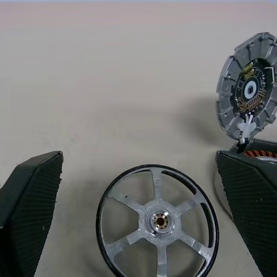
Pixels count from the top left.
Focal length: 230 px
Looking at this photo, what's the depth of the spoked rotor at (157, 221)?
14.1 centimeters.
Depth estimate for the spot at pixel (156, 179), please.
15.8 centimeters.
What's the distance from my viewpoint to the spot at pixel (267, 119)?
22.0 centimeters.
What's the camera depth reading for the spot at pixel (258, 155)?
21.0 centimeters.
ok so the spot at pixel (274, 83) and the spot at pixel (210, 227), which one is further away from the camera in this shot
The spot at pixel (274, 83).
